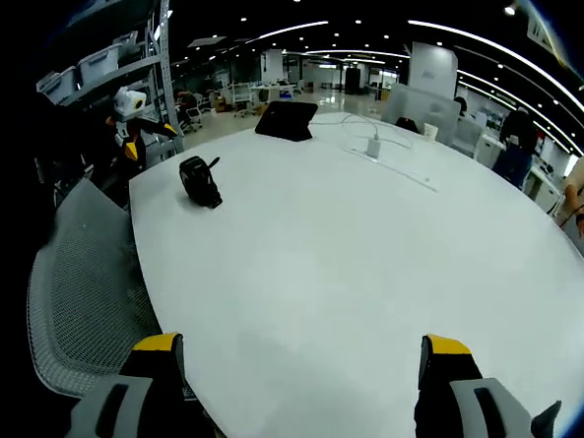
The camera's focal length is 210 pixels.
Tell me how far into the scene point [359, 78] sits, measured from the camera. [cm] Number only.
450.0

Tell me how far into the scene point [427, 358] sits, measured from the camera. [cm] Number only.
6.7

Tell me how far into the scene point [329, 304] sits, measured from the camera. [cm] Number only.
21.8

Tell me how far into the scene point [409, 205] sits, measured from the camera. [cm] Number only.
35.8

Tell me how far into the scene point [164, 141] sits, measured from the camera. [cm] Number only.
112.0

